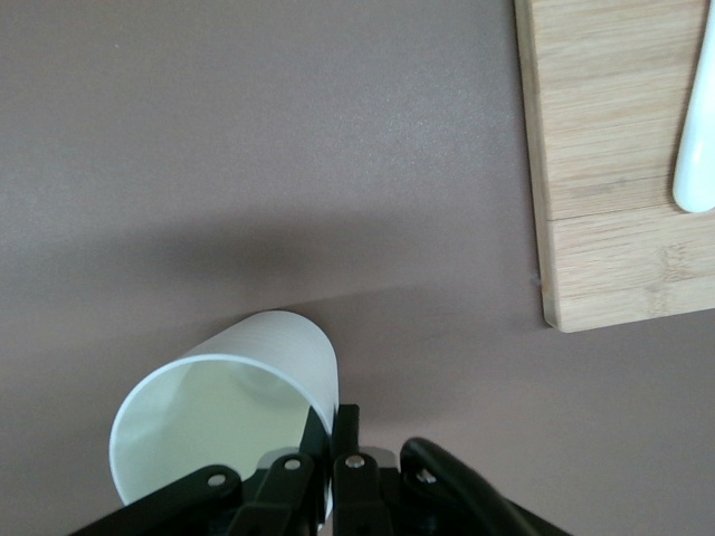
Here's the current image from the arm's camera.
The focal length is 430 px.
### Say the depth of the cutting board at <615, 146>. Round it. Tell me briefly.
Its depth is about 19 centimeters.

### distance camera point <28, 273>
Round it. Tell me briefly.
That's 20 centimeters.

### Looking at this photo, what's the depth of point <38, 35>? Round it. Tell me briefly.
I'd estimate 19 centimeters.

### From the cutting board at <615, 146>, how far is point <288, 39>? Round it. Tell me briefly.
15 centimeters

